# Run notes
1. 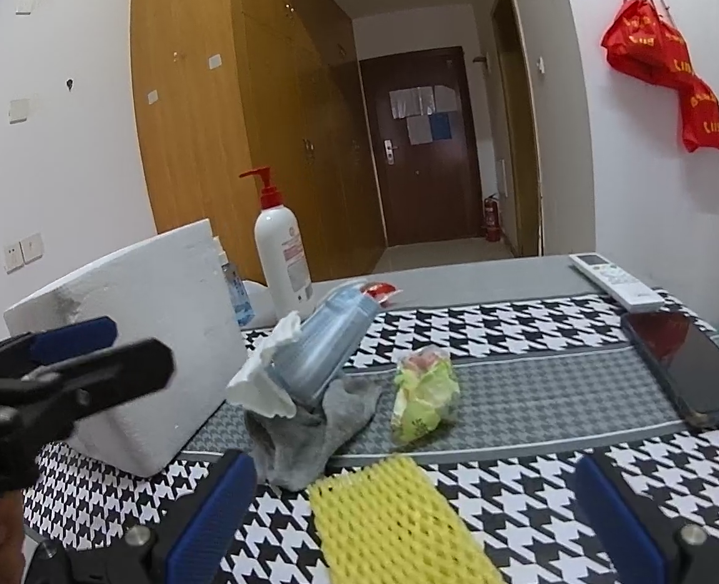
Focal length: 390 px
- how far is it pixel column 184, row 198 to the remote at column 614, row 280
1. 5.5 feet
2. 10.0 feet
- 1
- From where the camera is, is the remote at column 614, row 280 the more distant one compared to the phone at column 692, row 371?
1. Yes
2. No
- 1
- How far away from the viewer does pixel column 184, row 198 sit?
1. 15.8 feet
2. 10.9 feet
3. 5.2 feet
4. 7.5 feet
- 3
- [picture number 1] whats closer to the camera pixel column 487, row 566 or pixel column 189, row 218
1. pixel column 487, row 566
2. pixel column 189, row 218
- 1
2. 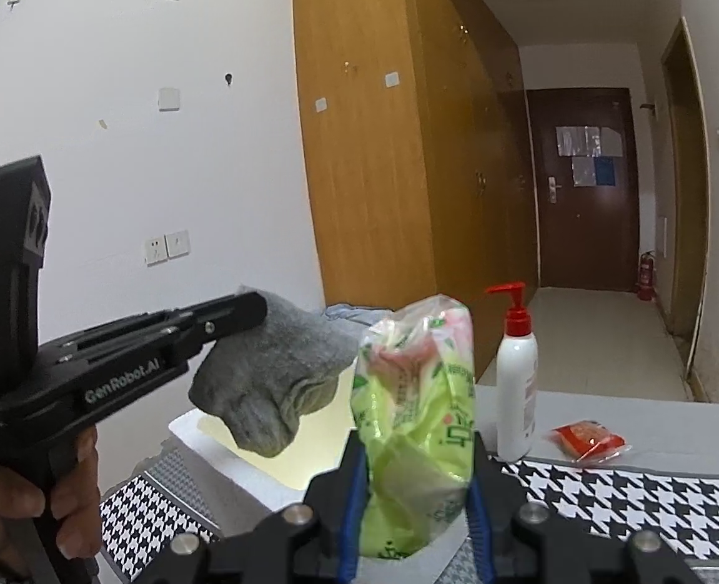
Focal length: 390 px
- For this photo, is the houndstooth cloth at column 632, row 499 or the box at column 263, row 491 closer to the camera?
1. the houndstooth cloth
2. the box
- 2
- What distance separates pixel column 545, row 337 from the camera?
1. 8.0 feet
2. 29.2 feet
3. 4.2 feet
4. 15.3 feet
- 1
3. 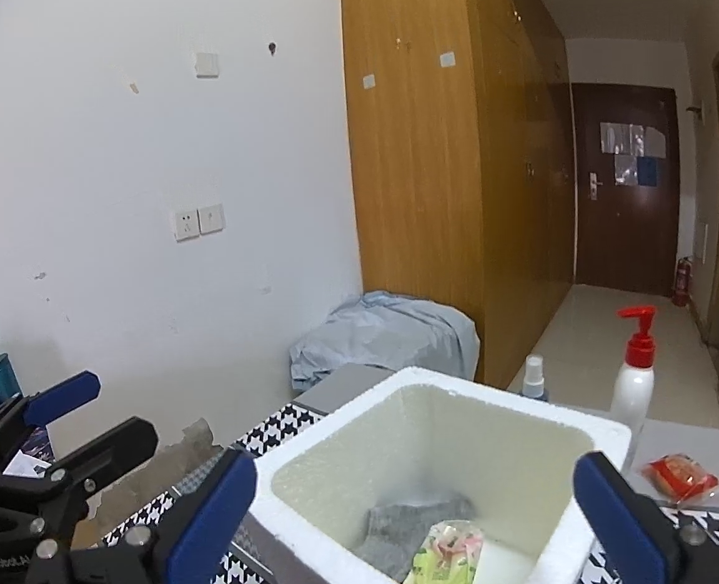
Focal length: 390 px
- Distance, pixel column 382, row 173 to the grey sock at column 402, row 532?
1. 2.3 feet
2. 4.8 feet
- 2
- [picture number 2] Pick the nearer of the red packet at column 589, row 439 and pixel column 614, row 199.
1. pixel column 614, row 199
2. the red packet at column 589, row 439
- 2
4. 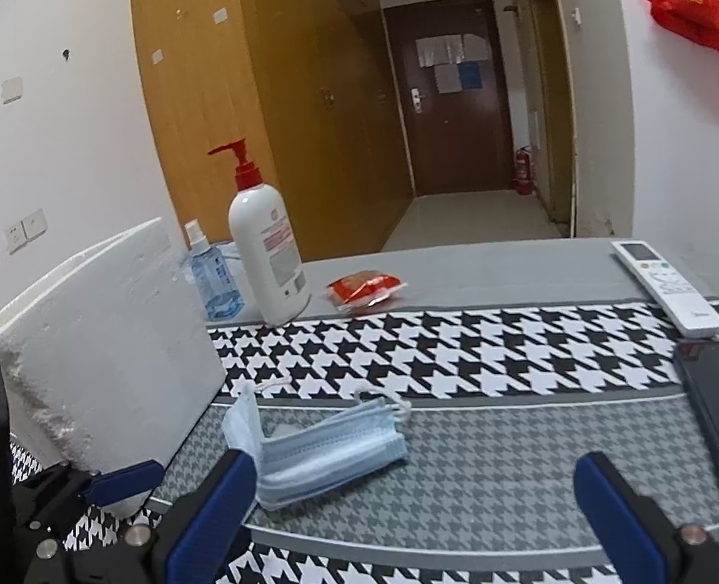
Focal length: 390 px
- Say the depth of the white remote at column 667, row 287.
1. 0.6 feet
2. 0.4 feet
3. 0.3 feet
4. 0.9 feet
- 4
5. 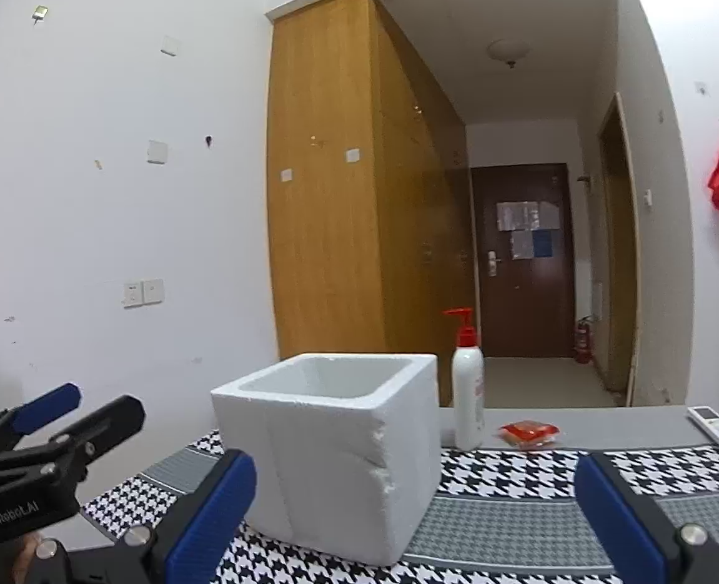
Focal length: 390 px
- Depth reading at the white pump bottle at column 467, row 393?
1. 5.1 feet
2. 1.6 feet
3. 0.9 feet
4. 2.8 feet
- 2
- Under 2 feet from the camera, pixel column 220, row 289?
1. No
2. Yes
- 1
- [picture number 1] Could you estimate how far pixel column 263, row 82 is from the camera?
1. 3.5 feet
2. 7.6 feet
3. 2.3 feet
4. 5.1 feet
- 4
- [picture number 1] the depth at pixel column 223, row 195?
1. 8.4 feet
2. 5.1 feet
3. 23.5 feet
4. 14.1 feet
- 2
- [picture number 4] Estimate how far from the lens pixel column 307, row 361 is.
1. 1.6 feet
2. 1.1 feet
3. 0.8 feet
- 2
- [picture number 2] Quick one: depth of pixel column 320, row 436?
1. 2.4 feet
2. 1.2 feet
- 2
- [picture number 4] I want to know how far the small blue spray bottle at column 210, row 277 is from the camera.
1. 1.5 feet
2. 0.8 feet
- 1
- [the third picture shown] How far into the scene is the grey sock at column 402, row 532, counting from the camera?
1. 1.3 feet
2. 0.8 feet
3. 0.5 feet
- 2
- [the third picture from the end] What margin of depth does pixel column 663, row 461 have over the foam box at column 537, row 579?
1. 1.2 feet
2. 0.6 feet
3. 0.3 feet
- 2
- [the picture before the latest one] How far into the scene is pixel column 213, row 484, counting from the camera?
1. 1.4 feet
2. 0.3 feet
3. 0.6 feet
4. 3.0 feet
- 2
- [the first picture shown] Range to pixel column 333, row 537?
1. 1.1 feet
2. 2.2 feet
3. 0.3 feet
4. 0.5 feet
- 4
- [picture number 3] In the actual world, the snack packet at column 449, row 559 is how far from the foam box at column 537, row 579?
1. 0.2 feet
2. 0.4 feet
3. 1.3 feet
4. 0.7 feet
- 2
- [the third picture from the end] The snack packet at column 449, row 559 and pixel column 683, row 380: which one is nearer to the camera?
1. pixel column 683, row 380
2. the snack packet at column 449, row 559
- 2
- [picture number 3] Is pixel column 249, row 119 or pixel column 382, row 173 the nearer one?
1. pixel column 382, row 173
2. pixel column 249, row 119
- 2
